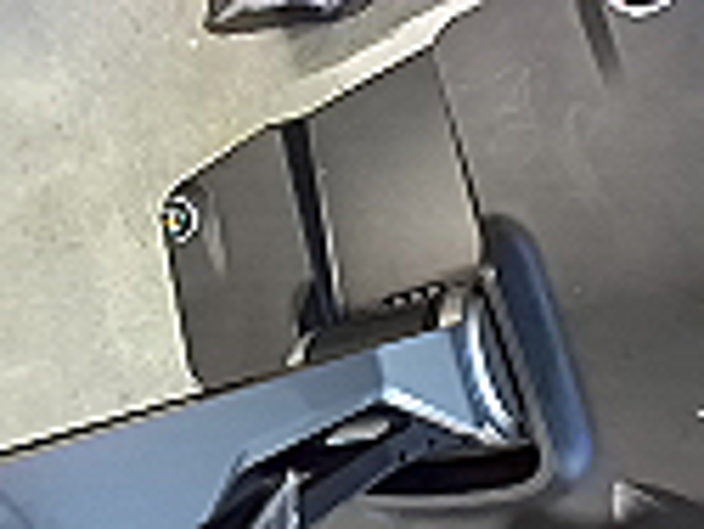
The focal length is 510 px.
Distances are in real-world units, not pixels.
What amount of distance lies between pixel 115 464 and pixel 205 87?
3.059 feet

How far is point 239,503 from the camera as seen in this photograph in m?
0.201

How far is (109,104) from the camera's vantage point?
3.771 feet

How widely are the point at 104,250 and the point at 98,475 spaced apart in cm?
117.4

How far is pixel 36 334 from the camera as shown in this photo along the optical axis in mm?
1434

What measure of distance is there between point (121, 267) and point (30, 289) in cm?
40.3

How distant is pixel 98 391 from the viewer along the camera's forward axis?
130.8 centimetres

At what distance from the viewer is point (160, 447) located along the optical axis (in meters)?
0.182

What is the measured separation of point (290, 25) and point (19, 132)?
0.917 m

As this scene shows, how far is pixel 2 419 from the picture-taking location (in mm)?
1589

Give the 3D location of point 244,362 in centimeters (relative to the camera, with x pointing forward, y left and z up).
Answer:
(59.3, 12.1, -11.3)

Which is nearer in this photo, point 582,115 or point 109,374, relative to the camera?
point 582,115

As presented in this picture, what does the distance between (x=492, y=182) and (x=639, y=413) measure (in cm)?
20.9

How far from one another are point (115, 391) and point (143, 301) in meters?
0.267

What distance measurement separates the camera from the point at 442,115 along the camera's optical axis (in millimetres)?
492

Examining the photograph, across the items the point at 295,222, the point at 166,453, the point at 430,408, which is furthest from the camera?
the point at 295,222

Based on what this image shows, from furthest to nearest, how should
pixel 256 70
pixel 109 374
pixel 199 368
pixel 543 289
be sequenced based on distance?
pixel 109 374 > pixel 256 70 > pixel 199 368 > pixel 543 289

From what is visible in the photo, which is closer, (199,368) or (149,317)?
(199,368)

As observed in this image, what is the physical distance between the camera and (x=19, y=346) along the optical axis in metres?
1.488

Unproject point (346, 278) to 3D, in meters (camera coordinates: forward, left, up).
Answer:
(0.549, 0.005, -0.015)

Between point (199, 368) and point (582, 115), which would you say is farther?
point (199, 368)

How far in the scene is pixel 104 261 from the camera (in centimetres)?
123.0

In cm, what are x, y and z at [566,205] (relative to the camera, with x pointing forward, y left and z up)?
(38.9, -16.8, 4.7)
